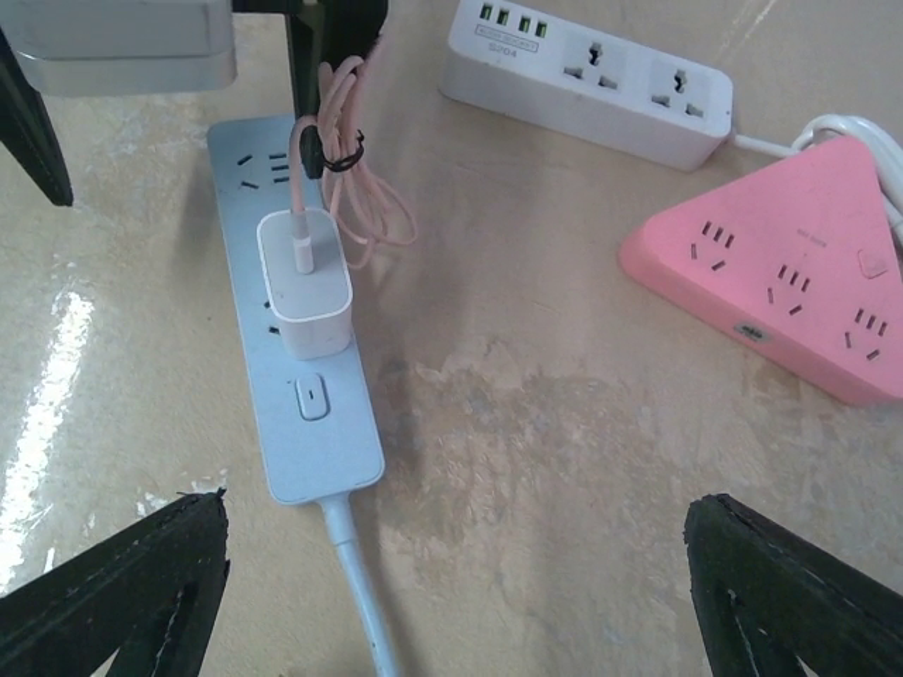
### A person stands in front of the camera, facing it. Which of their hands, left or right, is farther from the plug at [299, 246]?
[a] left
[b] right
[a] left

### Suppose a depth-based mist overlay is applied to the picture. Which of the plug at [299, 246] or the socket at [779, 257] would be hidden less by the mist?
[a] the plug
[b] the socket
[a] the plug

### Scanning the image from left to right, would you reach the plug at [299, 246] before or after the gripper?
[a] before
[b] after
[a] before

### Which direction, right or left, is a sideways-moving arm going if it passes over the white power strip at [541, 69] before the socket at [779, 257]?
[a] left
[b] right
[b] right

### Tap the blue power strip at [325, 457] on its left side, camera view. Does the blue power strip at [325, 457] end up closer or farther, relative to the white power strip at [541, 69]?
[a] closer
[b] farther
[a] closer

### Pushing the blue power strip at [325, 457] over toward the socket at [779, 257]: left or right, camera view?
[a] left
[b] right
[b] right

